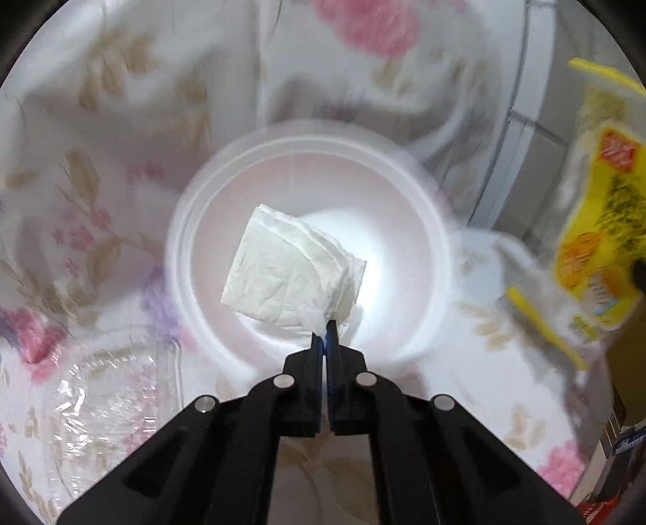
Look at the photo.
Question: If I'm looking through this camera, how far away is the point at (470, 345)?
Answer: about 6.5 inches

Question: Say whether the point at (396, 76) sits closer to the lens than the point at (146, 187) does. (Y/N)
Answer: N

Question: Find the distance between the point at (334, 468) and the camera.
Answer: about 4.1 inches

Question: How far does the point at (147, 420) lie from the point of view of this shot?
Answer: about 4.3 inches

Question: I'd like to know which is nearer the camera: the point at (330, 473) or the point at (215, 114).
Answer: the point at (330, 473)

